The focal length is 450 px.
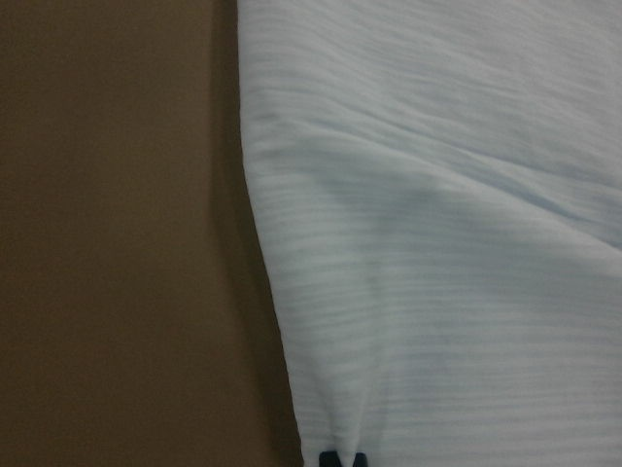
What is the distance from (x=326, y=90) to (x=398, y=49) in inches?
1.45

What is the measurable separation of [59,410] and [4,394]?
18 mm

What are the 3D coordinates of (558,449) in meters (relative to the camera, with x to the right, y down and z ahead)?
(0.094, 0.081, 0.170)

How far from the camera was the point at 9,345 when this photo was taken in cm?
14.5

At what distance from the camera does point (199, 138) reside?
16.2 cm

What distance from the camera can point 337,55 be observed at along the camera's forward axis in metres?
0.17

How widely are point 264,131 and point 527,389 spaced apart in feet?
0.45

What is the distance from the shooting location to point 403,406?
16.1cm

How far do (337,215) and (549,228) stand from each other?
0.289 feet

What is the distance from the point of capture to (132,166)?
15.7cm

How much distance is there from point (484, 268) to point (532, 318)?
0.091 ft

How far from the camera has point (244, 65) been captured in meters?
0.17

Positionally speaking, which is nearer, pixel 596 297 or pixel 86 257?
pixel 86 257

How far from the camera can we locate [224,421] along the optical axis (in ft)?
0.50

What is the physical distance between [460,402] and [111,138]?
157 mm

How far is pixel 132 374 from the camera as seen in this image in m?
0.15

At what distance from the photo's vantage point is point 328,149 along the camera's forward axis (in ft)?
0.54

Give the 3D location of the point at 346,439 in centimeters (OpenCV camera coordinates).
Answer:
(1.2, 7.0, 15.5)

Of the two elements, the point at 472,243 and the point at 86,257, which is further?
the point at 472,243

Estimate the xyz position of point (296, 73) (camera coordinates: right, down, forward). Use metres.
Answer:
(-0.005, -0.060, 0.168)
